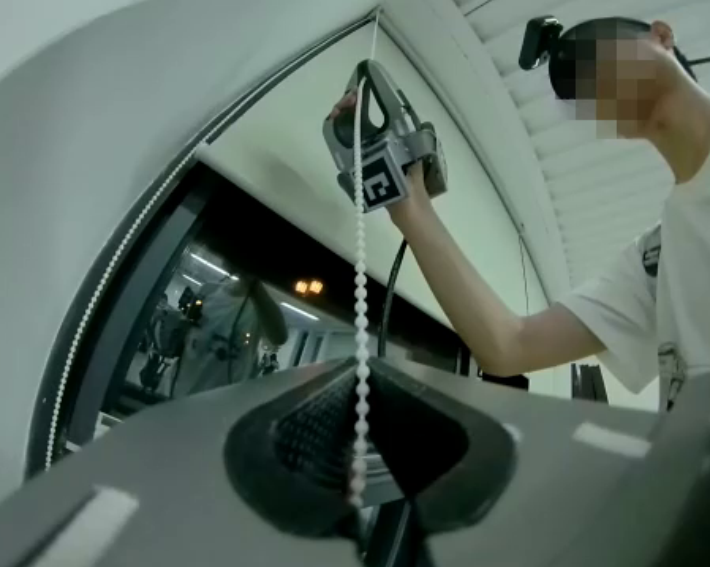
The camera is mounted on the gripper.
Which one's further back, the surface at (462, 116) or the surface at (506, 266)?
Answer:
the surface at (506, 266)
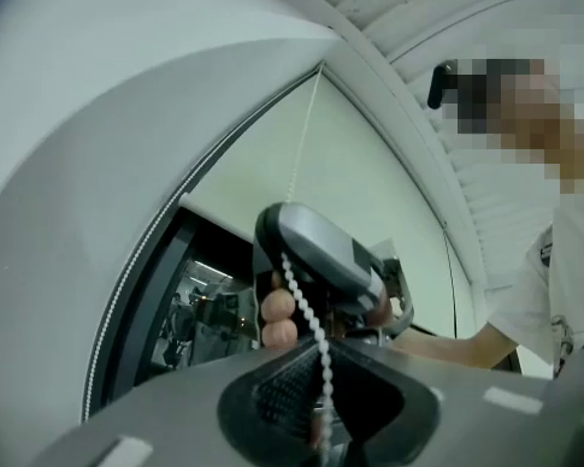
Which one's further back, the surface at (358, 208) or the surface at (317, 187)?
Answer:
the surface at (358, 208)
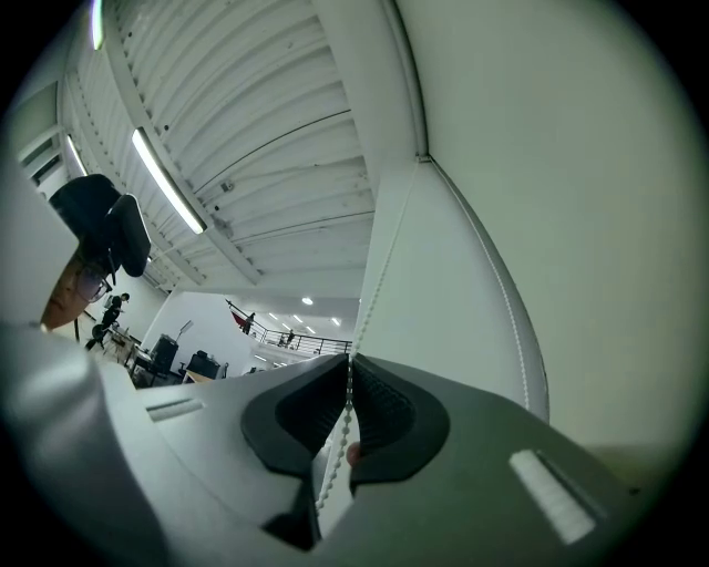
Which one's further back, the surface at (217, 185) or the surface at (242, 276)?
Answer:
the surface at (242, 276)
